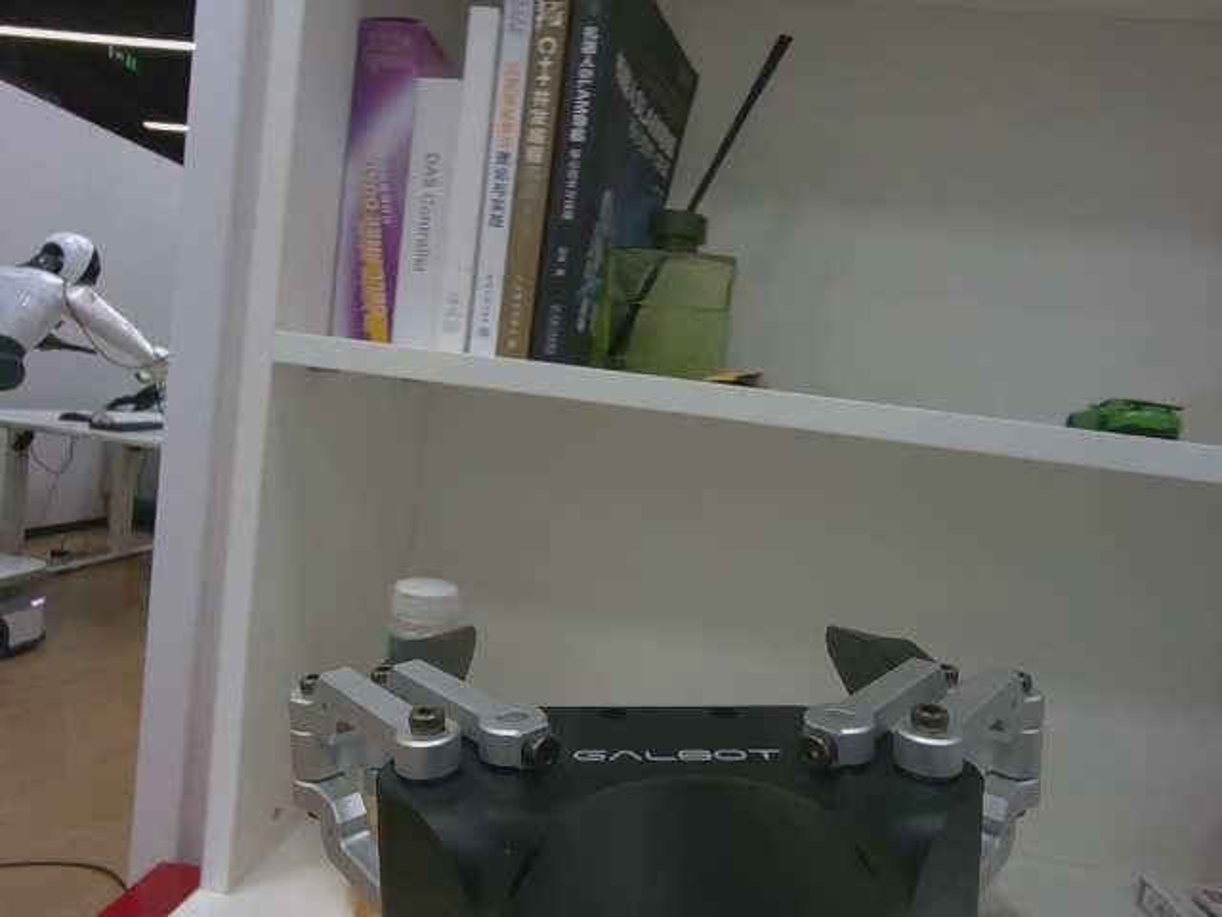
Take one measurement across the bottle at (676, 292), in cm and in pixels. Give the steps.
True size ≈ 8.4 cm
Opposite edges: (606, 284), (729, 299)
Size in pixels = sqrt((729 - 606)^2 + (299 - 284)^2) = 124 px
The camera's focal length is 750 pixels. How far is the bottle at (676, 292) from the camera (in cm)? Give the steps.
Depth = focal length * true size / size in pixels = 750 * 8.4 / 124 = 50.8 cm
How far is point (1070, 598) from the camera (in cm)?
60.2
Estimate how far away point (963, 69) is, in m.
0.582
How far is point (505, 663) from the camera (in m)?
0.668
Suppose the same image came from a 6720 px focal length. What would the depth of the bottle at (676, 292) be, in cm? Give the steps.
Depth = focal length * true size / size in pixels = 6720 * 8.4 / 124 = 455.2 cm
